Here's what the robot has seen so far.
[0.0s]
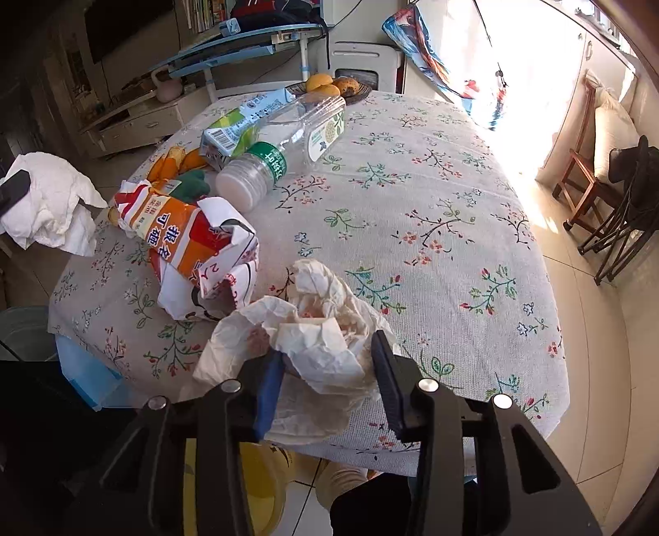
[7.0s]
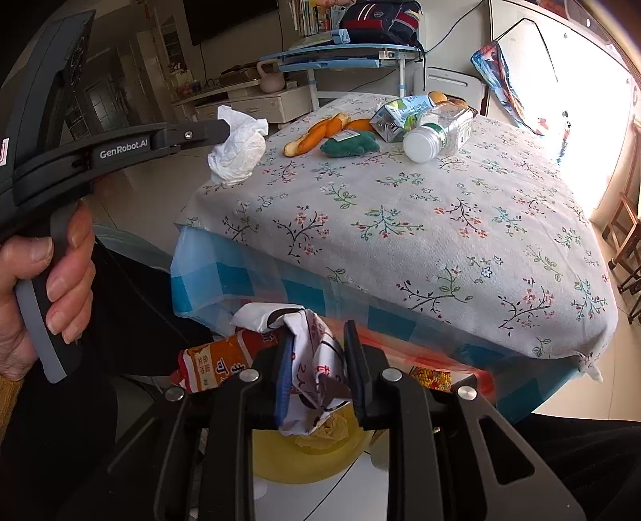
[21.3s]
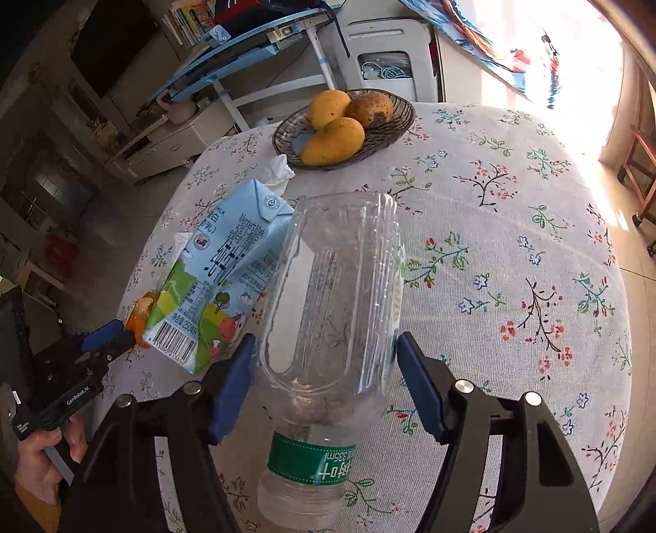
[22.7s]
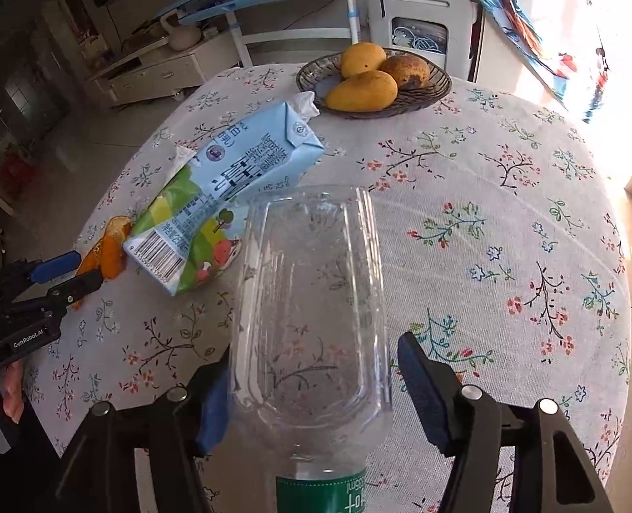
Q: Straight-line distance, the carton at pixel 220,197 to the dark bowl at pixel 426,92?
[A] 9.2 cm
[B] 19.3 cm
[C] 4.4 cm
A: B
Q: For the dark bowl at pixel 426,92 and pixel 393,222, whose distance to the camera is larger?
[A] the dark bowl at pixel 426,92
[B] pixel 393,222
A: A
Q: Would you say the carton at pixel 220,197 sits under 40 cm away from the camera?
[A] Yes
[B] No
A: A
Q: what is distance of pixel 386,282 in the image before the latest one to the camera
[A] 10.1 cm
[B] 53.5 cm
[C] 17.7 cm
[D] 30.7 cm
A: A
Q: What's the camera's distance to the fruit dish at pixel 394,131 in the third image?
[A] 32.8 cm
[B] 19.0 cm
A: B
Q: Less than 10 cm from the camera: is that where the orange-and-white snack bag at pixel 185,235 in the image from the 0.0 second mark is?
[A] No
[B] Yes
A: A
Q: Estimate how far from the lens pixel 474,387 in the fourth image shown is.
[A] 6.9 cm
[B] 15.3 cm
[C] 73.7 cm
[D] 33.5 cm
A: A
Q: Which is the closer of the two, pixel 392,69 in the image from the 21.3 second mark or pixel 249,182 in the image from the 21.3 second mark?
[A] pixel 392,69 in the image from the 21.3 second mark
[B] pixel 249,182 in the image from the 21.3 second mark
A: B
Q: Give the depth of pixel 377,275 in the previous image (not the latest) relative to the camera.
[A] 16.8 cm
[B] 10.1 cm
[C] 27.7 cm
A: B
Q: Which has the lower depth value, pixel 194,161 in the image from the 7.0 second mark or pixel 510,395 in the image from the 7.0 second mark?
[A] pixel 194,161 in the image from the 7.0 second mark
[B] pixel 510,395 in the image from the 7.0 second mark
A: B
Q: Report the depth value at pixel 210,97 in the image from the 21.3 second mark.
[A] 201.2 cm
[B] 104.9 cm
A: B
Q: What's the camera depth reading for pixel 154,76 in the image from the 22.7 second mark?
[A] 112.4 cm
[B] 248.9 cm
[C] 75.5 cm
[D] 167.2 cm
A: A
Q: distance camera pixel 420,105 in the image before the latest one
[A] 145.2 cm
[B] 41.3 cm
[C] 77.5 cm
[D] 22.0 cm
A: D
